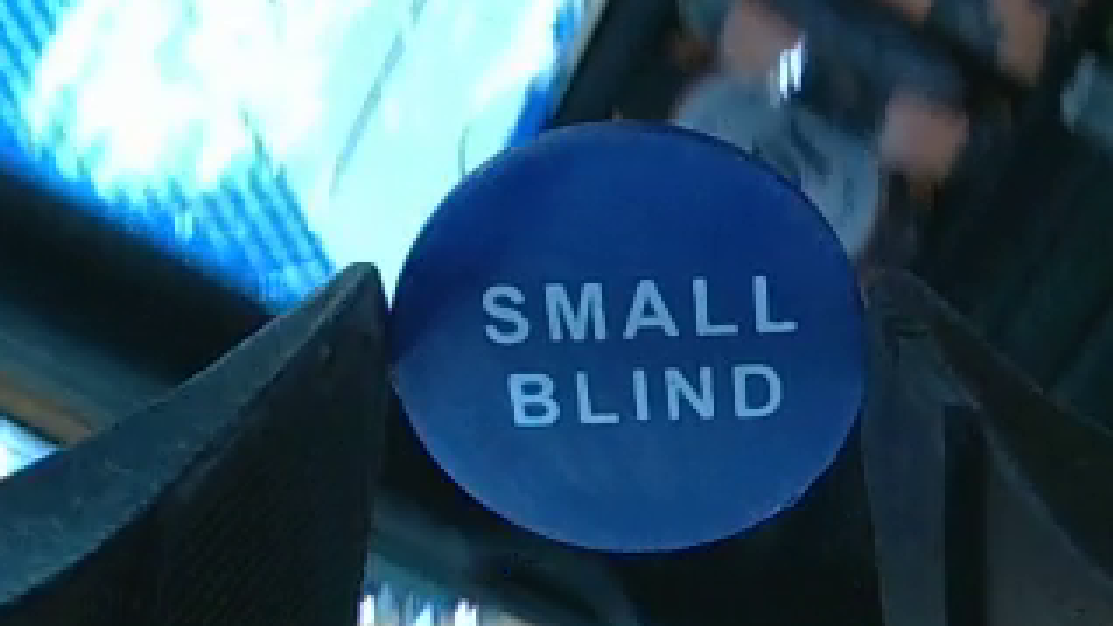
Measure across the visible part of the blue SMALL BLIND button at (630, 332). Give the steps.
Physical size ≈ 4.3 cm
Edge pixels: (630, 124), (630, 550)
Size in the image = 550 - 124 = 426 px
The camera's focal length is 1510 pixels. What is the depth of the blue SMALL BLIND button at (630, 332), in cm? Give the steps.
Distance from the camera = focal length × physical size / size in the image = 1510 × 4.3 / 426 = 15.2 cm
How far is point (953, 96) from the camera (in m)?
0.157
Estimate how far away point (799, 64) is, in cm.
15.5
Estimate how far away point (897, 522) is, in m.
0.117
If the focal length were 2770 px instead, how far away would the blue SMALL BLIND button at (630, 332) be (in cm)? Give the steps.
Distance from the camera = focal length × physical size / size in the image = 2770 × 4.3 / 426 = 28.0 cm
